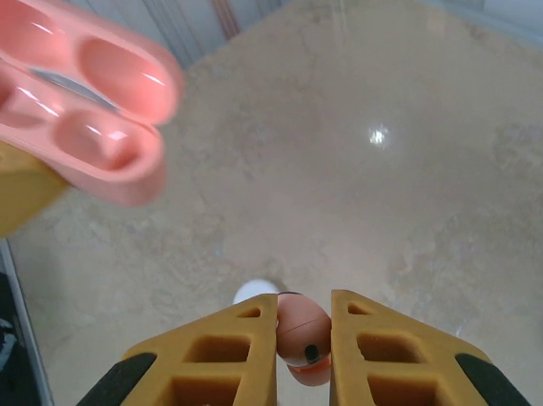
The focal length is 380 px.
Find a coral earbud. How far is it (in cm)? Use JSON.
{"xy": [303, 324], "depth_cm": 8.4}
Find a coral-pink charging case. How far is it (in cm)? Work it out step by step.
Location: (107, 149)
Endpoints: (47, 163), (110, 22)
Span in the image = sqrt((110 - 47)**2 + (163 - 22)**2) = 154 px
Actual span ~ 4.2 cm
Depth = focal length * actual span / span in the image = 380 * 4.2 / 154 = 10.4 cm
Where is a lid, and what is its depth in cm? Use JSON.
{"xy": [55, 41], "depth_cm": 10.1}
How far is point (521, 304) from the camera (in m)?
0.34
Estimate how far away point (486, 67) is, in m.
0.51
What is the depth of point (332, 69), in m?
0.57
